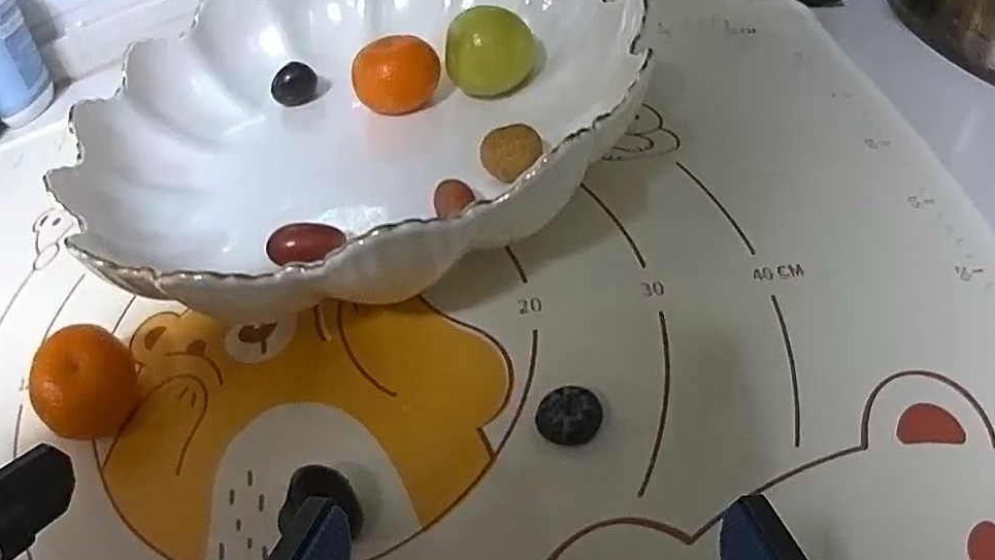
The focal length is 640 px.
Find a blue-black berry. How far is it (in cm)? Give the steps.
Pixel: (567, 415)
Edges: (535, 416), (603, 416)
Apparent size = 603 - 535 = 68 px
Actual size: about 2.2 cm
Distance from the camera = focal length * actual size / apparent size = 640 * 2.2 / 68 = 20.7 cm
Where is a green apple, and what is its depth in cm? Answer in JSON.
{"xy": [487, 46], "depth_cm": 29.1}
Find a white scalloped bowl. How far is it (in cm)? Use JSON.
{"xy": [190, 167], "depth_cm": 29.4}
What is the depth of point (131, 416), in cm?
22.2
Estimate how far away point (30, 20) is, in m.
0.38
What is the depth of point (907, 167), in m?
0.29
